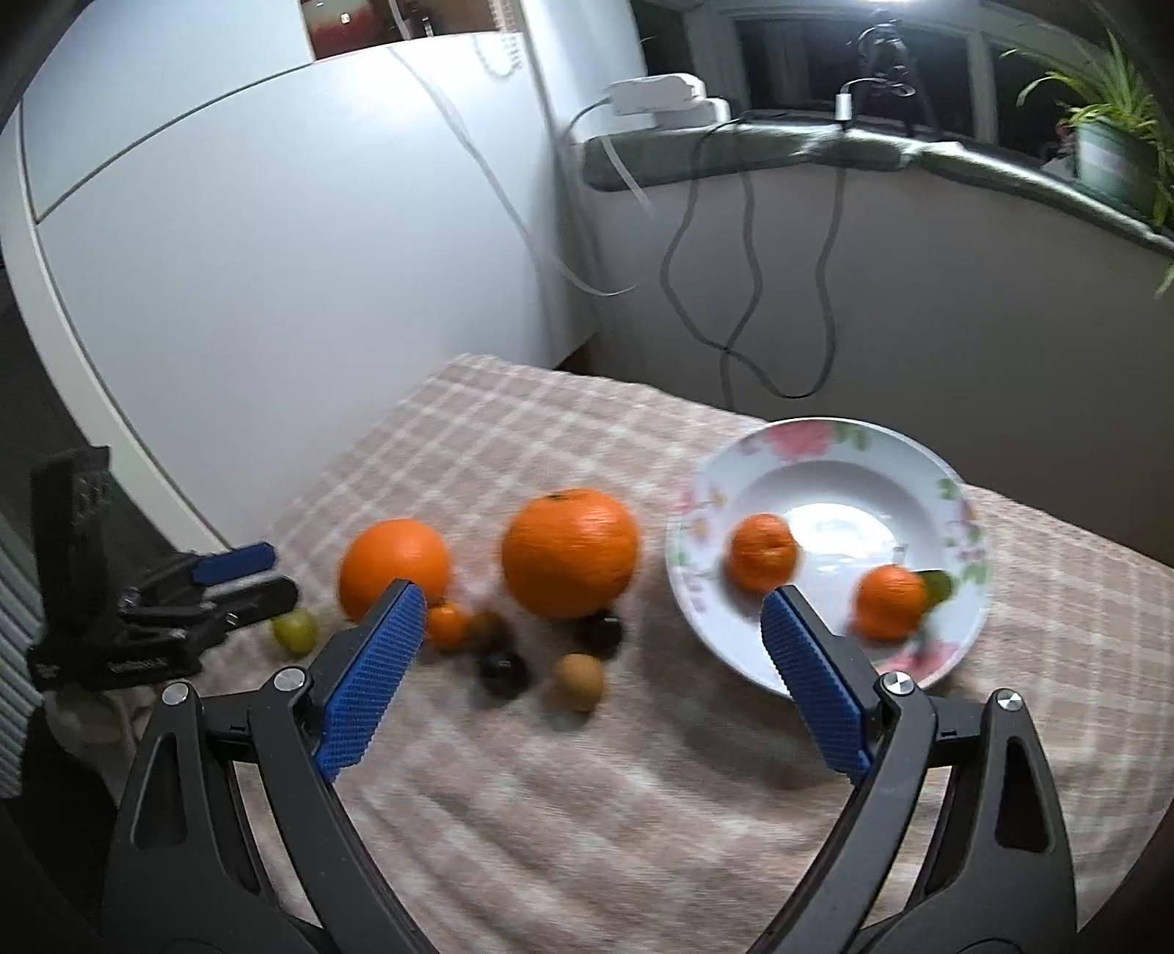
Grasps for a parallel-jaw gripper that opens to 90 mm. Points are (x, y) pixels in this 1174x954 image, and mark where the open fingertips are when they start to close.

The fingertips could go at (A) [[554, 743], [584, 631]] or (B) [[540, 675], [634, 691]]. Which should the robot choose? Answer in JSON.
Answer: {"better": "B", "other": "blocked"}

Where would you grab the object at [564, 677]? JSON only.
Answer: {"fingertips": [[546, 682], [624, 688]]}

